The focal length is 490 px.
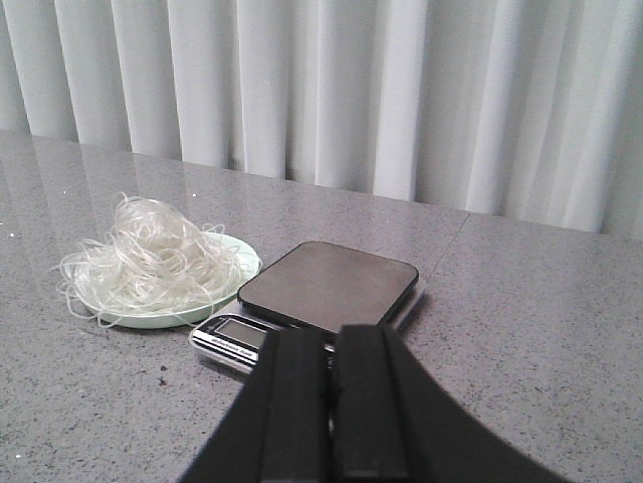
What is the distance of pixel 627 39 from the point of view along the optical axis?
592 mm

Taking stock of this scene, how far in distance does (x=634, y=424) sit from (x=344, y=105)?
58.5cm

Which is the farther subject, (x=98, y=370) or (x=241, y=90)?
(x=241, y=90)

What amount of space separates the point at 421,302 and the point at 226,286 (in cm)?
20.1

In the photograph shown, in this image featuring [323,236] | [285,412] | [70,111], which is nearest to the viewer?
[285,412]

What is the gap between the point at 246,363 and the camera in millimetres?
392

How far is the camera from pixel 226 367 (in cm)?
42.0

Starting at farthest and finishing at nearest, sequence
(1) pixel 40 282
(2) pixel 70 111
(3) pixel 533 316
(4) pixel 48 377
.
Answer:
(2) pixel 70 111, (1) pixel 40 282, (3) pixel 533 316, (4) pixel 48 377

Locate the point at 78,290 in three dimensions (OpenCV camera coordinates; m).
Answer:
(-0.234, 0.059, 0.487)

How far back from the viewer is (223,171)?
35.82 inches

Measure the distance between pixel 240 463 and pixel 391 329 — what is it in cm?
4.7

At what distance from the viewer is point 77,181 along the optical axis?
0.852 metres

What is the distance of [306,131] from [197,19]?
266mm

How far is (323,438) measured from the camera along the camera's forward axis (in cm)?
7.3

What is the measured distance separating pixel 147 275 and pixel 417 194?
0.473 metres

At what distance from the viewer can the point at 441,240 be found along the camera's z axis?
650mm

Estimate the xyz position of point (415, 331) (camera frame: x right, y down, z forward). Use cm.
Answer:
(9.2, 9.6, 46.8)

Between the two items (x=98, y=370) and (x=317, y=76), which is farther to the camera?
(x=317, y=76)

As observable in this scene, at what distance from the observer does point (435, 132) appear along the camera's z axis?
764 mm

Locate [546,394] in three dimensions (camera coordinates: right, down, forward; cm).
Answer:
(18.0, 13.0, 39.5)

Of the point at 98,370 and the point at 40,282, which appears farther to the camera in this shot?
the point at 40,282

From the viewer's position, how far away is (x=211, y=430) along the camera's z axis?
0.359 metres

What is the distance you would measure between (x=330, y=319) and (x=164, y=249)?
18.5 cm
